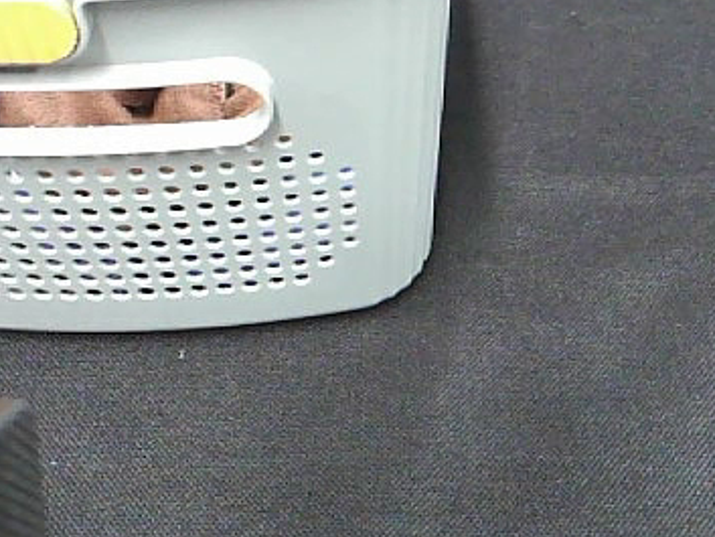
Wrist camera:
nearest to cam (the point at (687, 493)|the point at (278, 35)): the point at (278, 35)
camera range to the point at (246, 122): 325 millimetres
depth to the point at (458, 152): 489 millimetres
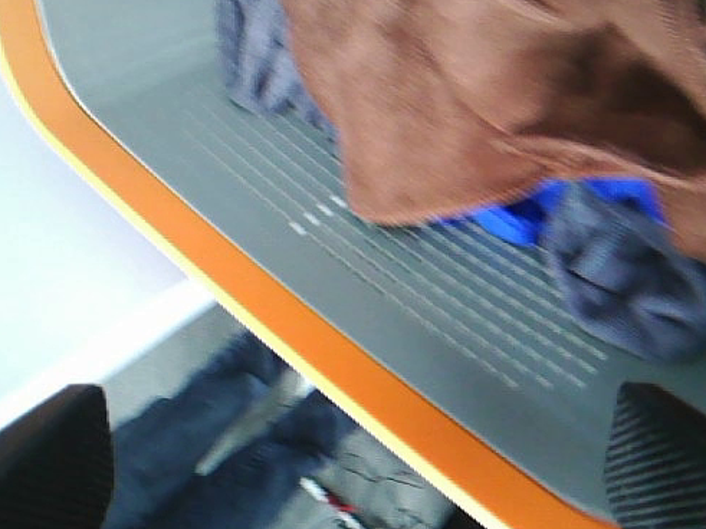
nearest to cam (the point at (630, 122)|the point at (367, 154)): the point at (630, 122)
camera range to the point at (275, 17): 380 millimetres
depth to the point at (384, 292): 330 millimetres
